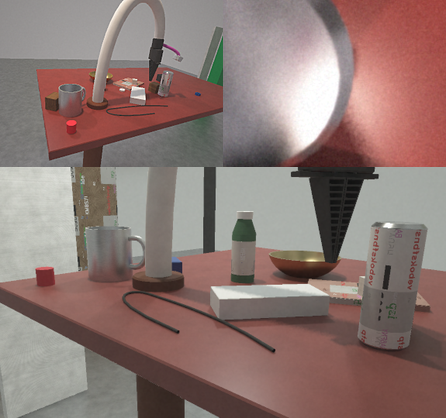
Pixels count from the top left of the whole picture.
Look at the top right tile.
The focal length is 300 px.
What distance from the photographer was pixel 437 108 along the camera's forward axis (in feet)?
0.706

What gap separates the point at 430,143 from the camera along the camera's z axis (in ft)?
0.729

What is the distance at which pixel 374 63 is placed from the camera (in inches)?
7.99

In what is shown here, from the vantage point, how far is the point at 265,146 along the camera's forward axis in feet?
0.221

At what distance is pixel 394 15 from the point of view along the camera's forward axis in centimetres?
19.6

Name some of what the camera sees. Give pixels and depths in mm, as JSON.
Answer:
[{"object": "can", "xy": [236, 61], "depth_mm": 62}]
